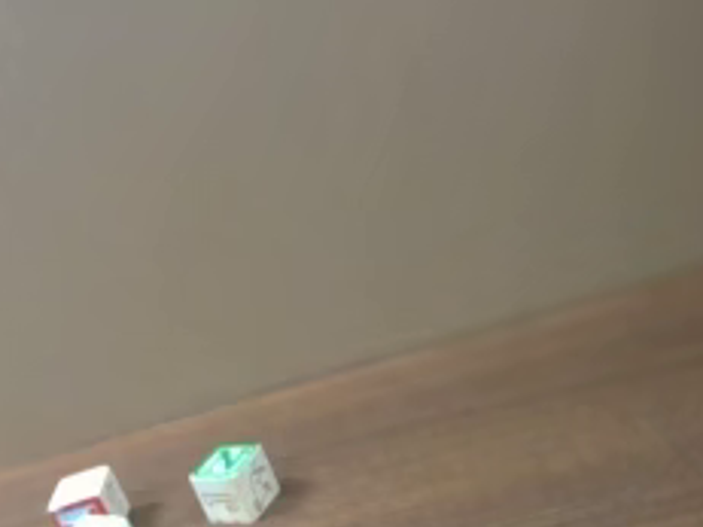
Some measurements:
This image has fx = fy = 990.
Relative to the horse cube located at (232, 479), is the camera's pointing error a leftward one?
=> no
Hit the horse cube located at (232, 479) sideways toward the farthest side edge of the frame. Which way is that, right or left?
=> right
